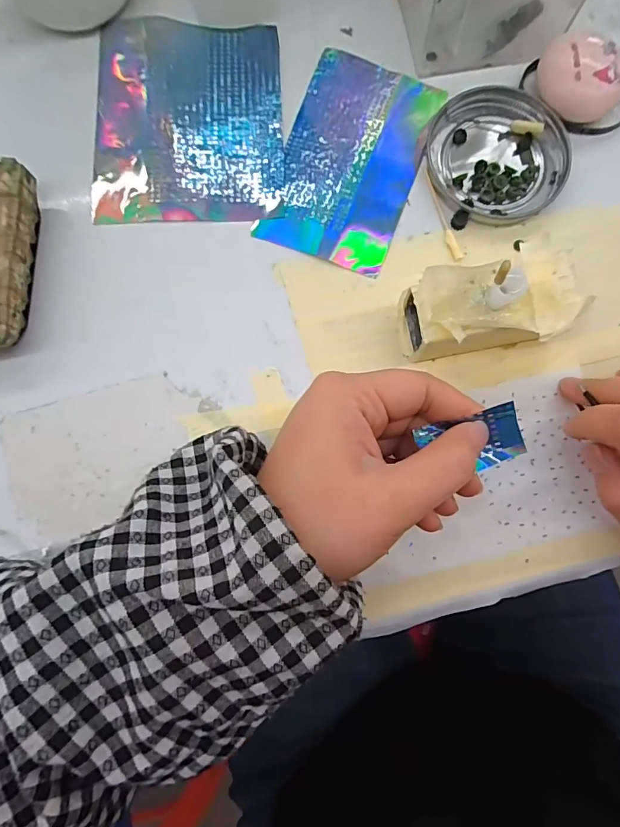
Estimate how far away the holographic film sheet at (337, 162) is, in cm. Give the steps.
Opposite edges: (383, 68), (310, 256)
True size ≈ 11.4 cm
Apparent size = √((383 - 310)² + (256 - 68)²) = 202 px
Focal length ≈ 450 px
Depth = focal length · true size / apparent size = 450 · 11.4 / 202 = 25.4 cm
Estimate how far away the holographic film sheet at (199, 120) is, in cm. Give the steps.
Opposite edges: (187, 22), (187, 222)
True size ≈ 11.4 cm
Apparent size = 222 - 22 = 200 px
Depth = focal length · true size / apparent size = 450 · 11.4 / 200 = 25.6 cm
